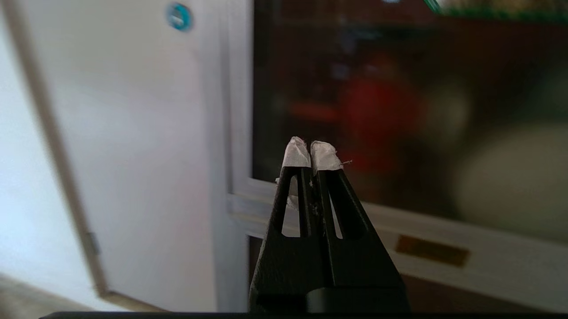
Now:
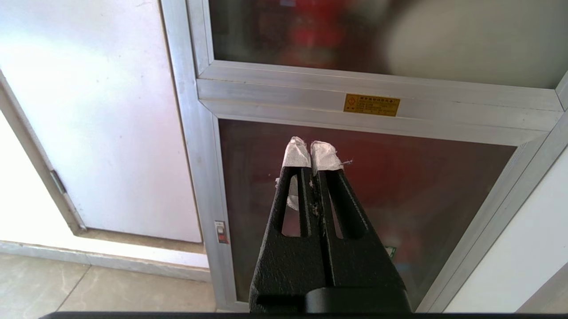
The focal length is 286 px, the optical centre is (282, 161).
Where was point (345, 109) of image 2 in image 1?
[397, 249]
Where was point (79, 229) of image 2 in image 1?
[104, 292]
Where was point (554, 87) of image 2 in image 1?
out of view
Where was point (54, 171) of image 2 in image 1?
[92, 233]
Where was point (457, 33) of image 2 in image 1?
[553, 182]
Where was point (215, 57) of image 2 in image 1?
[252, 176]
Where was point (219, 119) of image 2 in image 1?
[249, 236]
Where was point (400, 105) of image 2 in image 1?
[469, 259]
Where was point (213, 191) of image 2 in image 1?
[234, 304]
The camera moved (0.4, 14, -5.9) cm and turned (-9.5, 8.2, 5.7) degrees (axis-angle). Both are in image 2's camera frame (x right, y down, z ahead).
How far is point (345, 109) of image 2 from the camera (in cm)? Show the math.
Same point in image 1: (397, 249)
Lens distortion: small
With the camera's turn undone = (397, 249) rotated by (9.5, -8.2, -5.7) degrees = (354, 188)
Parallax in y = 188 - 109 = 79 px
Pixels from centre = 188 - 161 = 27 px
Depth = (focal length * move down - pixels from centre * move ahead) / parallax = (286 * 14 - 27 * (-5.9)) / 79 = (4004 - (-159.3)) / 79 = 4163.3 / 79 = 52.7 cm
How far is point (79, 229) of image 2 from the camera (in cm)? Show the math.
Same point in image 1: (104, 292)
Lens distortion: small
With the camera's turn undone = (104, 292) rotated by (9.5, -8.2, -5.7) degrees = (69, 267)
Parallax in y = 267 - 229 = 38 px
Pixels from centre = 267 - 161 = 106 px
Depth = (focal length * move down - pixels from centre * move ahead) / parallax = (286 * 14 - 106 * (-5.9)) / 38 = (4004 - (-625.4)) / 38 = 4629.4 / 38 = 121.8 cm
